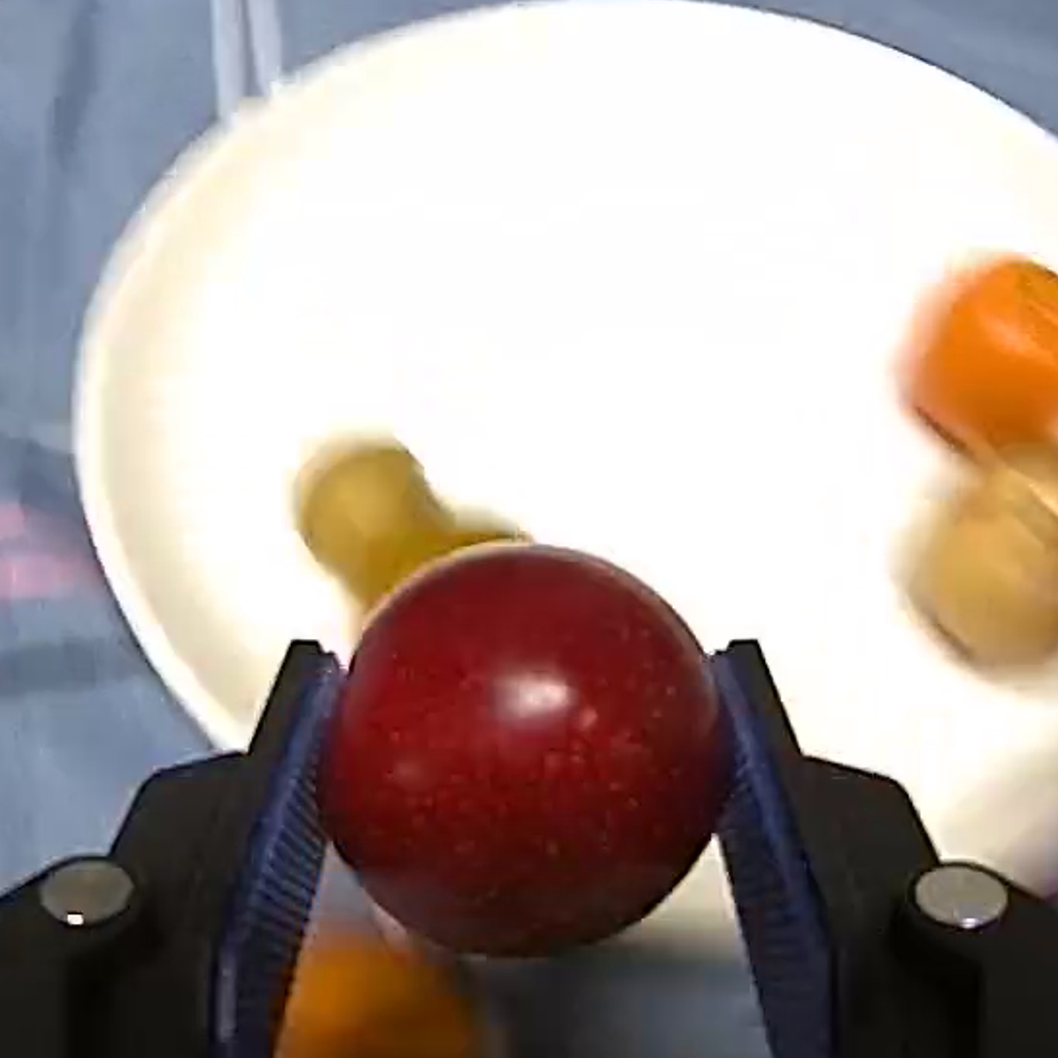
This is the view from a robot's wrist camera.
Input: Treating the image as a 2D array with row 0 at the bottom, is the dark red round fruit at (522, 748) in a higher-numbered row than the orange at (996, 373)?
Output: no
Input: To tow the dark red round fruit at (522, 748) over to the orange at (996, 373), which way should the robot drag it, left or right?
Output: right
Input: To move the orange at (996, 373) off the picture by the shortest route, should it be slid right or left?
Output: right
